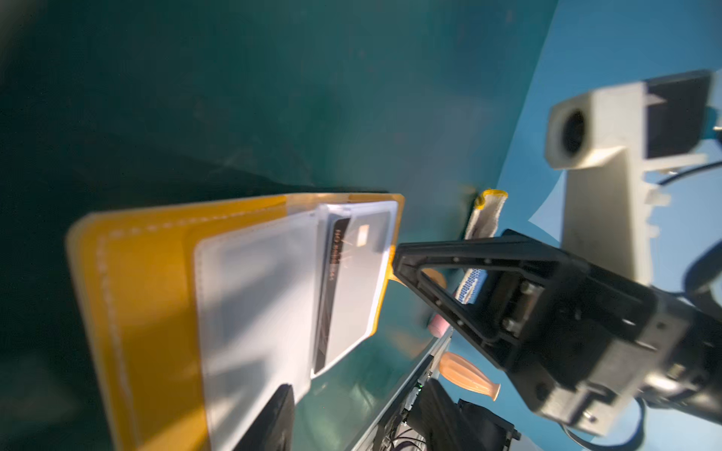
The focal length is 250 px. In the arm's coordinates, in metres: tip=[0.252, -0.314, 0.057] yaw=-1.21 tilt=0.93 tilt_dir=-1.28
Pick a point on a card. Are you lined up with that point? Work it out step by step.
Card: at (335, 269)
Spot straight below the gripper: (283, 344)
Error right in the image ≈ 0.036 m
Error up in the image ≈ 0.019 m
Image right, in the arm's axes = (cos(yaw), sin(yaw)) = (cos(-1.21), sin(-1.21)) = (0.353, -0.936)
Image up, in the arm's axes = (-sin(yaw), cos(yaw)) = (0.936, 0.353)
Move = error right × image right + error up × image up = 0.036 × (0.353, -0.936) + 0.019 × (0.936, 0.353) = (0.030, -0.027) m
New position = tip + move = (0.252, -0.314) + (0.030, -0.027) = (0.282, -0.341) m
Distance to move = √(0.030² + (-0.027)²) = 0.040 m
Lined up (within 0.02 m)? 0.040 ≥ 0.02, so no
